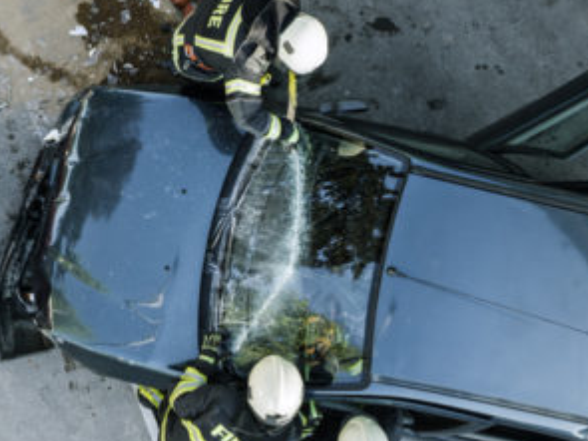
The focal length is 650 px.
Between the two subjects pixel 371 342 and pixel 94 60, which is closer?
pixel 371 342

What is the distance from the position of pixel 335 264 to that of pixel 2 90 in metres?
2.58

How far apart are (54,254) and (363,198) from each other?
1.62m

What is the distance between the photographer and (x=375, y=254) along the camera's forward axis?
133 inches

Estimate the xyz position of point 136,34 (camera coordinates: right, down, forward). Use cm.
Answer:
(-109, -129, 441)

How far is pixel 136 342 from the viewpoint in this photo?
3.27 meters

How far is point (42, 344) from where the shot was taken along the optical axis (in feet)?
13.0

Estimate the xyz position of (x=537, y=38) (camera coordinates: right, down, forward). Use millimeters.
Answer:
(1692, -1294, 4986)

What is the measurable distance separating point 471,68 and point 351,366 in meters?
2.56

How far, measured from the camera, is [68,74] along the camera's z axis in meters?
4.30

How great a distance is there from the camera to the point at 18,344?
3.90 m

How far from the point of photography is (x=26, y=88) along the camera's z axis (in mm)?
4241

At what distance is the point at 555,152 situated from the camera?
423 centimetres

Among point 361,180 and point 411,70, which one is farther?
point 411,70

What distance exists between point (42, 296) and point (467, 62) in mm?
3360

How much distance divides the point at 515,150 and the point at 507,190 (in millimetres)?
698

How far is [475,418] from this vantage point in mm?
3402

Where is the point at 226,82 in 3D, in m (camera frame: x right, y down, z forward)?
(-0.36, -0.72, 3.40)

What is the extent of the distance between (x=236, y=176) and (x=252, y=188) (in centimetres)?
12

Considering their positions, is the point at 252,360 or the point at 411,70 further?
the point at 411,70

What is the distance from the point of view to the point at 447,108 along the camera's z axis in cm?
487
